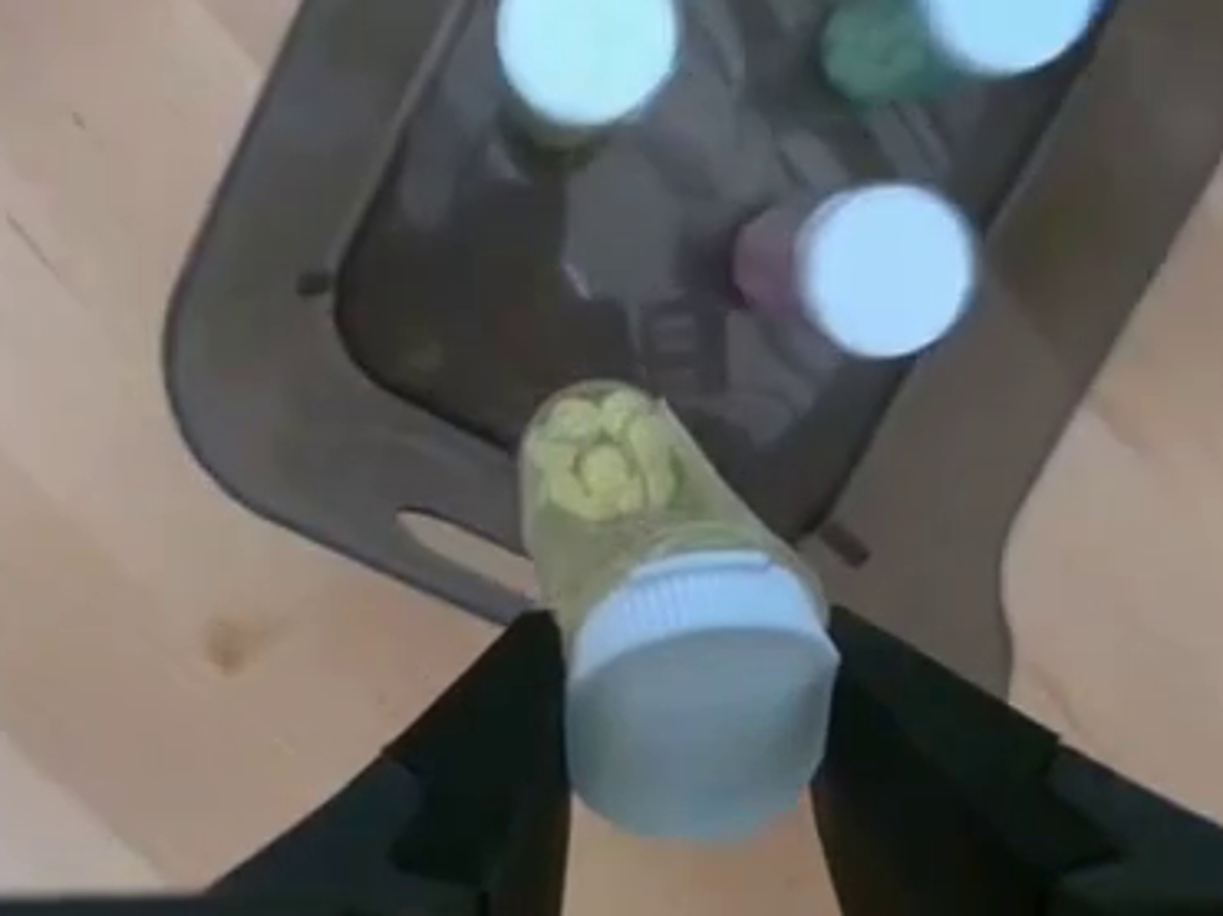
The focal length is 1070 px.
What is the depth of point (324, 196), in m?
0.222
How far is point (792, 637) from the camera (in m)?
0.090
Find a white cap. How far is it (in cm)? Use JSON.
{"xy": [700, 683], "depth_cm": 9.1}
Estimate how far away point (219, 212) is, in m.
0.220
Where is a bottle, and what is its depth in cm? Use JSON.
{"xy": [687, 601], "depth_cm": 9.0}
